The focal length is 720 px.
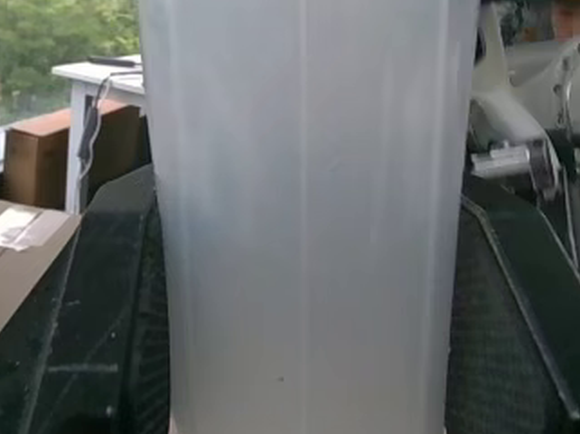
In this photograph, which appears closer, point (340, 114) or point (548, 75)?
point (340, 114)

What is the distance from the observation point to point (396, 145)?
0.231 ft

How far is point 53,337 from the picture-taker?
0.207 feet

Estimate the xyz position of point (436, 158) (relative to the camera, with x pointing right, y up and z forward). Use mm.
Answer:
(15, 6, 73)

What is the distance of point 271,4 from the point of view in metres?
0.065

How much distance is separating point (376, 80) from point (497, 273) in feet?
0.074

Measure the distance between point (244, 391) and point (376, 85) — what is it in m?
0.037

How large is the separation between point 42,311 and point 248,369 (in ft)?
0.081

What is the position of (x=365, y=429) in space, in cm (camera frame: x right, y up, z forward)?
(0.8, -2.3, 8.3)

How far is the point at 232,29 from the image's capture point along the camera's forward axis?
0.066m

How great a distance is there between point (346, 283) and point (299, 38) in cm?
2.6

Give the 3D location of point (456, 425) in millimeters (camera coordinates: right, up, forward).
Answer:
(19, -23, 85)

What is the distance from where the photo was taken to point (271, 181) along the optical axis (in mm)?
71

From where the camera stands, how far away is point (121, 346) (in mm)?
63

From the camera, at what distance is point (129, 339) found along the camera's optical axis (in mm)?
64

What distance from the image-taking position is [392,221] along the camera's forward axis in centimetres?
7.3

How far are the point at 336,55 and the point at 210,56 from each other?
0.012 meters

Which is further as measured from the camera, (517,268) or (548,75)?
(548,75)

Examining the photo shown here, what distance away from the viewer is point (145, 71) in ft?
0.243
